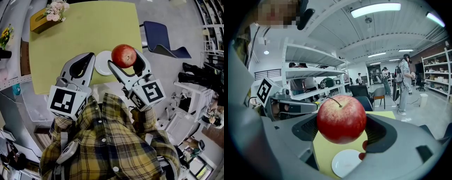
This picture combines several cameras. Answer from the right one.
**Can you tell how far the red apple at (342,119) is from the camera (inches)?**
Somewhere near 2.2 in.

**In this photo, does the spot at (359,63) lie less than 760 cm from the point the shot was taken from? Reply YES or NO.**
YES

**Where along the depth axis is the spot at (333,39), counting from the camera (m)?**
That's 1.752 m.

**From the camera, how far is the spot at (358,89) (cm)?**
117.6 cm from the camera.

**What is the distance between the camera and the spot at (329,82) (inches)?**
Roughly 53.2 in from the viewpoint.

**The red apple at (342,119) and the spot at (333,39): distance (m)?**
2.733 m

